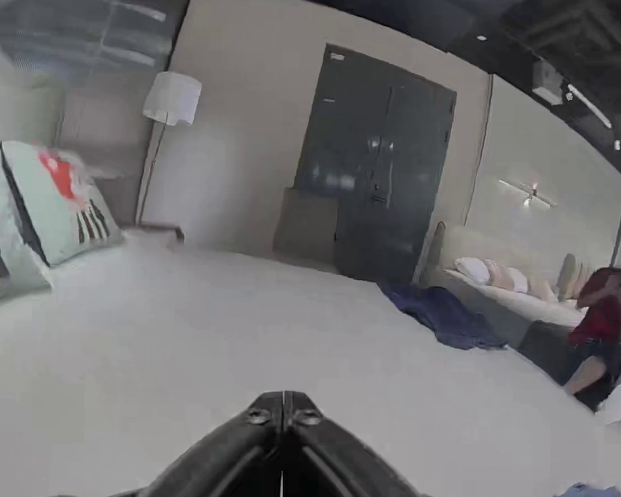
Q1. distance camera point <47, 163>
A1. 0.69 meters.

Q2. Which is closer to where the photo was taken from, point <491, 88> or point <100, 119>?
A2. Point <100, 119>.

Q3. depth from camera for point <337, 54>
A3. 2.68 meters.

Q4. How far into the scene is point <234, 195>, counting from the camera?
A4. 2.74 meters.

Q5. Can you tell how far point <122, 63> is from the camera?
A5. 1.63 meters.

Q6. Along the viewing direction, how far away is point <442, 436>?
A6. 0.43 meters.

Q7. How far are point <47, 163> and point <122, 63> from each other?
A7. 1.44 meters.

Q8. how far point <491, 88> from point <337, 54>
A8. 1.81 meters.

